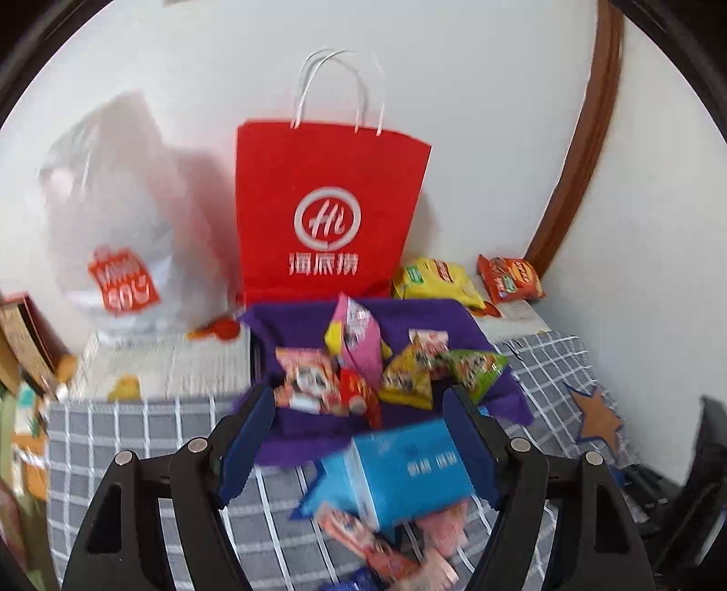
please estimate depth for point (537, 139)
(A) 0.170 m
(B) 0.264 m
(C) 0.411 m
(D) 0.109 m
C
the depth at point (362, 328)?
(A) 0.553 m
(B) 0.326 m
B
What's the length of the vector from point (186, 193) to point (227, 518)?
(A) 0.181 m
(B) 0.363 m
B
